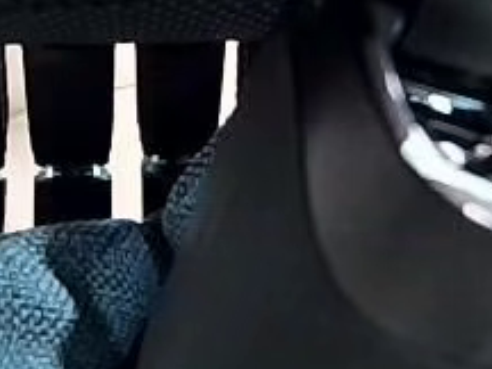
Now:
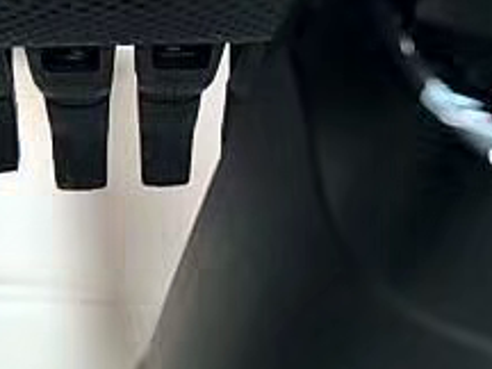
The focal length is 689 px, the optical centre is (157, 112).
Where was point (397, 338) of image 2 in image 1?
on the gripper
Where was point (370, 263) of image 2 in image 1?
on the gripper
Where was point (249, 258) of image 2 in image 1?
on the gripper
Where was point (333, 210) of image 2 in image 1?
on the gripper
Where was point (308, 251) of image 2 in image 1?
on the gripper
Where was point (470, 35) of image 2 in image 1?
on the gripper
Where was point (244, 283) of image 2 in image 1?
on the gripper
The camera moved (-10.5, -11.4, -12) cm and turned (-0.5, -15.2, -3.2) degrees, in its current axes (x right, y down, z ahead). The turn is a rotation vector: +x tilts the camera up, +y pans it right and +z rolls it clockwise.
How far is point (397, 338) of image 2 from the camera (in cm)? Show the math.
In image 1: it moves with the camera, so can't triangulate
Estimated depth ≈ 6.6 cm
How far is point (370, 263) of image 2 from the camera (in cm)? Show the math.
In image 1: it moves with the camera, so can't triangulate
Estimated depth ≈ 6.5 cm
